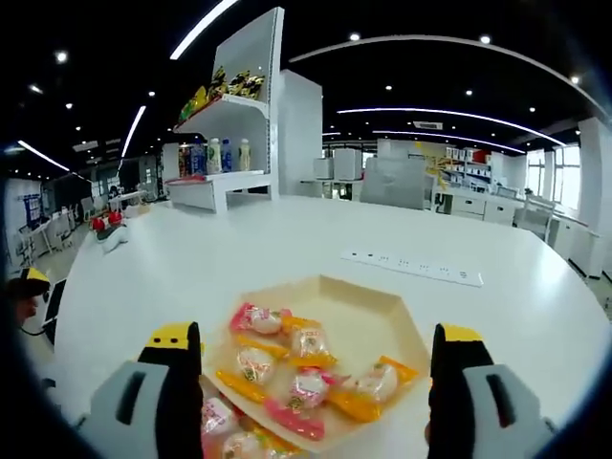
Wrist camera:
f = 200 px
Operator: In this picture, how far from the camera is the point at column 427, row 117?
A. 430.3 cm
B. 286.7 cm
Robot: A. 430.3 cm
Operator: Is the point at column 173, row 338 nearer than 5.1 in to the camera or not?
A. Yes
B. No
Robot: A. Yes
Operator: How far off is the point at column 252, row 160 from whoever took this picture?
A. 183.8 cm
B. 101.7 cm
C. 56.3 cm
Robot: B. 101.7 cm
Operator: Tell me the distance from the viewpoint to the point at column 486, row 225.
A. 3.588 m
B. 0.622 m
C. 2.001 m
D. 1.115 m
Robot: B. 0.622 m
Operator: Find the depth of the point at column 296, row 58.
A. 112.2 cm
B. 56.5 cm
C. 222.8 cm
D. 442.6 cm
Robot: C. 222.8 cm
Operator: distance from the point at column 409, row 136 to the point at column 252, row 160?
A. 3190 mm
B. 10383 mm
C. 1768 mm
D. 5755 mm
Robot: D. 5755 mm
